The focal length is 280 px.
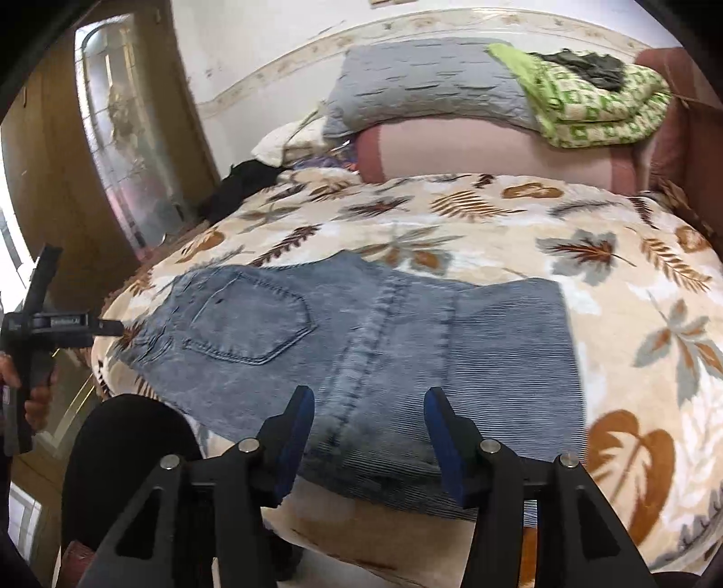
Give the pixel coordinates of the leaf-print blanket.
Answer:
(632, 317)

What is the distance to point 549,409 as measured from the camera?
0.470 feet

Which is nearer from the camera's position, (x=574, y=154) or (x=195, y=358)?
(x=195, y=358)

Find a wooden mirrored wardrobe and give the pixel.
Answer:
[125, 148]

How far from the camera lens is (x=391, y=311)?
24.7 centimetres

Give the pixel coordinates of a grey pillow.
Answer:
(430,81)

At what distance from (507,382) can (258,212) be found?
639 mm

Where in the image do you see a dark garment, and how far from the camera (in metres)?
[244, 186], 0.797 metres

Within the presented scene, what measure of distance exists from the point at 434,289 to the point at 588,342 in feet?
0.50

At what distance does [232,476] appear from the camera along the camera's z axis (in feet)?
0.20

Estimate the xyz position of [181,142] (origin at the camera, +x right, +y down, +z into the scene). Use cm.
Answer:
(-89.3, -85.3, 91.1)

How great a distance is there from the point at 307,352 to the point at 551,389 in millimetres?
190

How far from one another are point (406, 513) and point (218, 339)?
0.727ft

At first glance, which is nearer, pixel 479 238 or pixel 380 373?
pixel 380 373

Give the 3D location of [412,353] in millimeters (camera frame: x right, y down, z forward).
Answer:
(35, 26, 207)

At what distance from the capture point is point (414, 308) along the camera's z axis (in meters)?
0.24

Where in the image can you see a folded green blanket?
(597, 108)

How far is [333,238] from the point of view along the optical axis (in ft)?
1.42

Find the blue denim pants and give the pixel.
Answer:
(361,344)

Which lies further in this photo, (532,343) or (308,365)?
(308,365)

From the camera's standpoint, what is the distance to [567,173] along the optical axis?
47.3cm

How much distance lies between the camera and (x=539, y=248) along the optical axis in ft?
0.99

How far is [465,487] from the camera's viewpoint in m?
0.06
